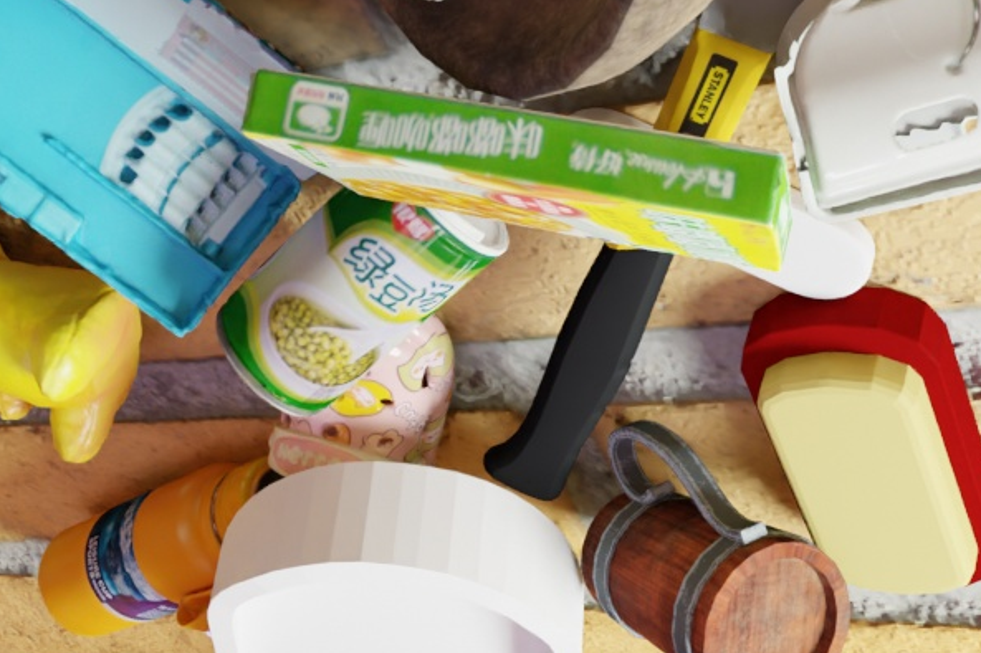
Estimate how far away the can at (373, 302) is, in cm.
65.2
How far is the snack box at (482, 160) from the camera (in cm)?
51.9
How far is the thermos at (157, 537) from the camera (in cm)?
92.5
